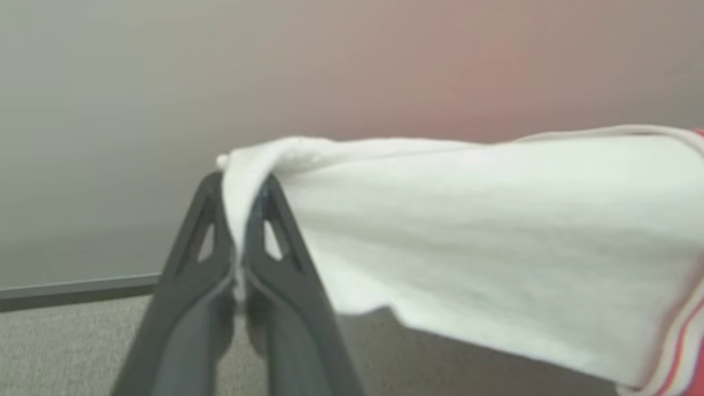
From this vantage point, how far off is the spot at pixel 191,23 (millimeters)? Tell me briefly. Answer: I'd say 338 mm.
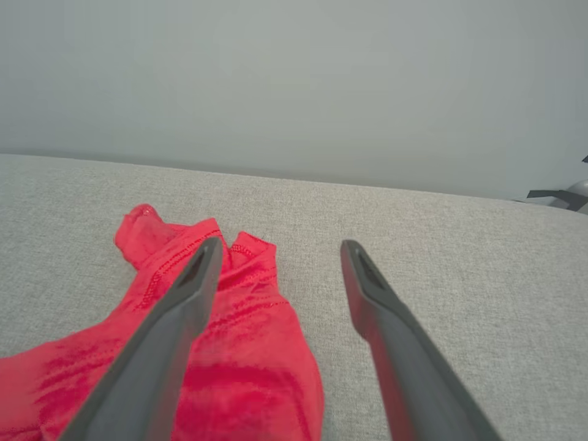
From this vantage point, how far off is the spot at pixel 169,386 (millimeters)? Tell me briefly. Answer: I'd say 64 mm.
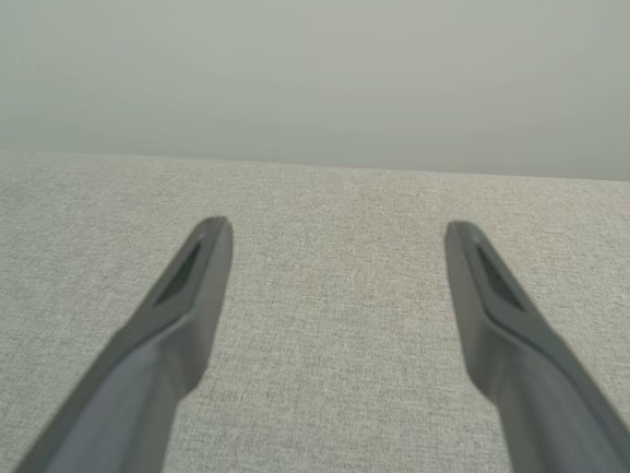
From this vantage point, how far off is the spot at pixel 535,48 (millimeters)? Tell me briefly. Answer: I'd say 582 mm.
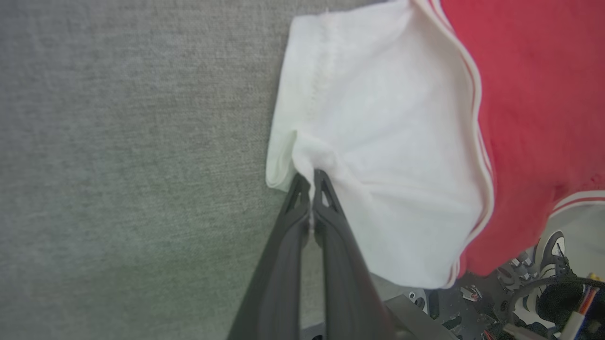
From this vantage point, how far off is the spot at pixel 547,128 (millimeters)? Tell me briefly. Answer: I'd say 128 mm.
